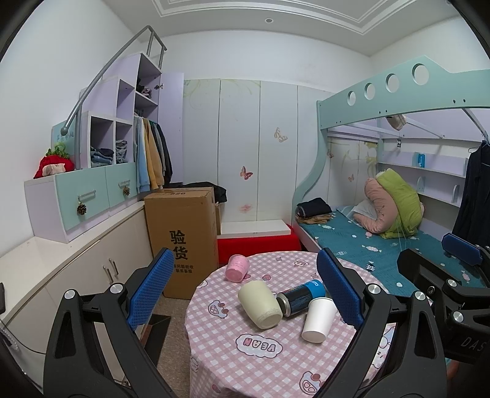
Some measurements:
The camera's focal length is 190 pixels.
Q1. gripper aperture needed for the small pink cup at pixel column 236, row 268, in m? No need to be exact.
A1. 0.06 m

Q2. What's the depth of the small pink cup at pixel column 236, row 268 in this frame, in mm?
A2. 503 mm

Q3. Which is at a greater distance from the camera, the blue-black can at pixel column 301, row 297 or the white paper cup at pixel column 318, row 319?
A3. The blue-black can

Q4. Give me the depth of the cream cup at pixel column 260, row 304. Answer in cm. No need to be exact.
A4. 34 cm

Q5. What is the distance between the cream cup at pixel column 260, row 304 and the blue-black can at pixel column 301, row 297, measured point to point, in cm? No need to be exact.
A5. 9 cm

